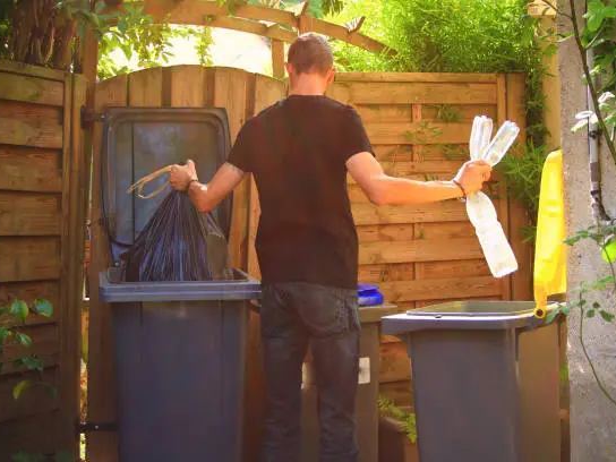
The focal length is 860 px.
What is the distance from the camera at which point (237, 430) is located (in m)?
3.36

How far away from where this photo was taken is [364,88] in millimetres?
5195

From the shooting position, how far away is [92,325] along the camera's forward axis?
456 cm

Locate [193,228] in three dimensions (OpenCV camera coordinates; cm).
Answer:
(-49, -1, 364)

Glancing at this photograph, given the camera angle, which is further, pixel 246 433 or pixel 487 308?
pixel 246 433

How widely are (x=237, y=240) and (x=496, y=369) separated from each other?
219 cm

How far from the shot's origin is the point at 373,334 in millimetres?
3954

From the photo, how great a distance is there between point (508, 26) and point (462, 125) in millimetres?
695

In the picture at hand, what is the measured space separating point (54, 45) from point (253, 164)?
1.84 metres

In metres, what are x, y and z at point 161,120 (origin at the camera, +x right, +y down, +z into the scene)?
(-0.77, -0.58, 4.50)

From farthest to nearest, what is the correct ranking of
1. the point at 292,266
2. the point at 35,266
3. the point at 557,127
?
the point at 557,127
the point at 35,266
the point at 292,266

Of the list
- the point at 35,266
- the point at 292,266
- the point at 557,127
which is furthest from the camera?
the point at 557,127

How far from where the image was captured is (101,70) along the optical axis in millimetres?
5535

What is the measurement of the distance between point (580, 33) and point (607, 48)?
0.54ft

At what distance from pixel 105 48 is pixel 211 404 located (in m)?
2.42

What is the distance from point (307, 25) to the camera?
18.5ft

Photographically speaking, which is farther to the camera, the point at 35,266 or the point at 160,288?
the point at 35,266

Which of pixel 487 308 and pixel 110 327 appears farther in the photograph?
pixel 110 327

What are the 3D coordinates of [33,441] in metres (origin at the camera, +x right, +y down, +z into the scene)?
(-1.37, 1.05, 4.27)

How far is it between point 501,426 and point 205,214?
160cm

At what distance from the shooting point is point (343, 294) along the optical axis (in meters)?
3.08

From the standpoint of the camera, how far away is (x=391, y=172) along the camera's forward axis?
5.26m

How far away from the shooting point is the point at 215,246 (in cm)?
377
